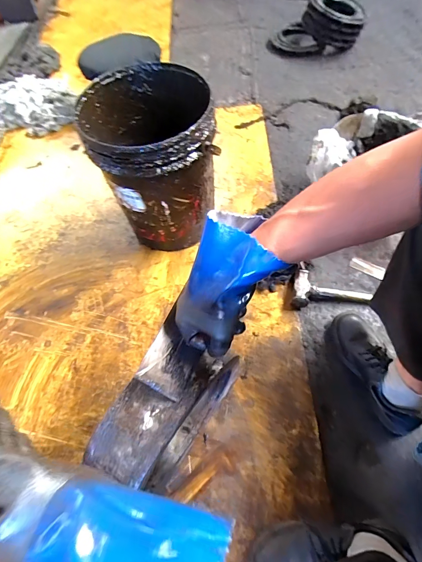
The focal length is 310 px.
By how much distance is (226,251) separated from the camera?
34.0 centimetres

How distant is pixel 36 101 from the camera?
3.971 ft

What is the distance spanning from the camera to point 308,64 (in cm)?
136.8

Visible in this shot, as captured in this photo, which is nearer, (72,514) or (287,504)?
(72,514)

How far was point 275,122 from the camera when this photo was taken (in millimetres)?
1186

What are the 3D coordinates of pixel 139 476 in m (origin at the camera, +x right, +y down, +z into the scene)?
(-0.093, 0.254, 0.411)

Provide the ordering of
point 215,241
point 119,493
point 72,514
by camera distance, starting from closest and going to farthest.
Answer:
point 72,514 < point 119,493 < point 215,241

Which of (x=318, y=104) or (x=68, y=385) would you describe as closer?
(x=68, y=385)

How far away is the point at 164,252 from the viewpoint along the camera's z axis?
929 mm

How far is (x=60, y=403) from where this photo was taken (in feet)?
2.454

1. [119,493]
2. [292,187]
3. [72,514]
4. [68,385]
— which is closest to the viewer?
[72,514]

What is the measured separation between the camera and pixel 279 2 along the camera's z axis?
1.603m

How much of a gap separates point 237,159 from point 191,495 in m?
0.981

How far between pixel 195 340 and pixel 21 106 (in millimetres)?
1286

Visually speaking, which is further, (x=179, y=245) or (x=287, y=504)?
(x=179, y=245)

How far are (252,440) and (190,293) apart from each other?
45.8 centimetres

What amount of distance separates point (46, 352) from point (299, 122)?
3.714 feet

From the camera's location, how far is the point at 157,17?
1.638 metres

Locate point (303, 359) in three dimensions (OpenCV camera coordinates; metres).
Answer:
(0.223, 0.188, 0.758)

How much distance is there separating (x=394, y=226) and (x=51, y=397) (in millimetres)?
793

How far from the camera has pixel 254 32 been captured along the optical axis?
149.9cm

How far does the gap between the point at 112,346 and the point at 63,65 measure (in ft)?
4.607

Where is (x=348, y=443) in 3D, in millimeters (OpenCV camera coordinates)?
(294, 346, 672)
